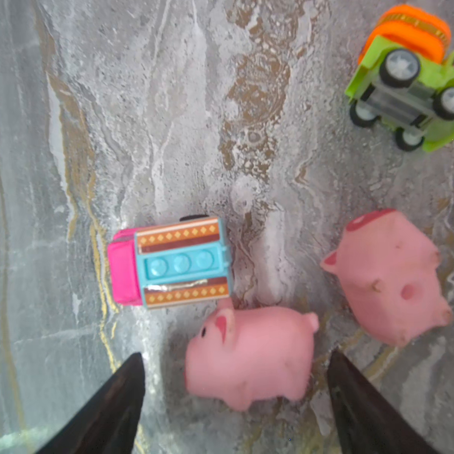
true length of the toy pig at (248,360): 0.043 metres
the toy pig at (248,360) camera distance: 0.081 metres
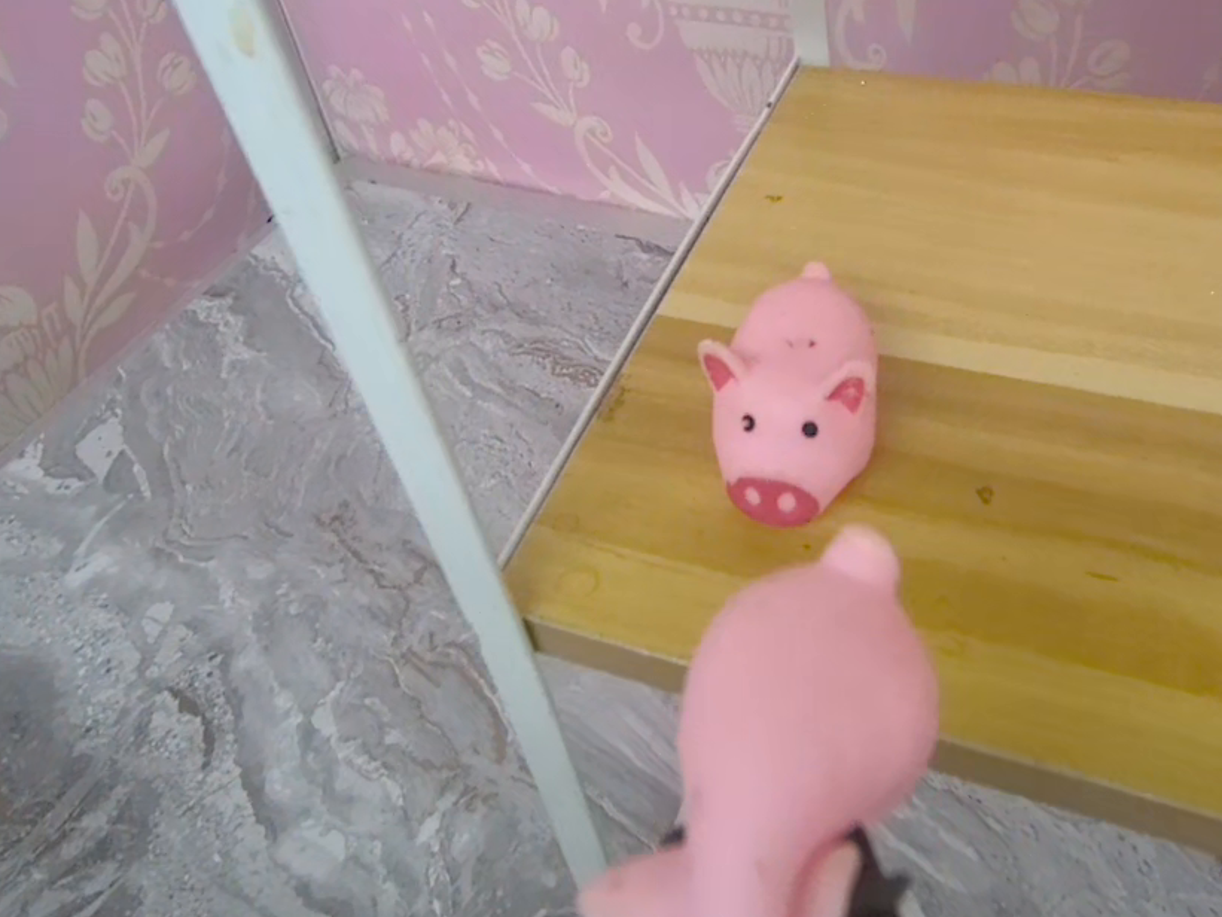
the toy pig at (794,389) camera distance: 0.182 metres
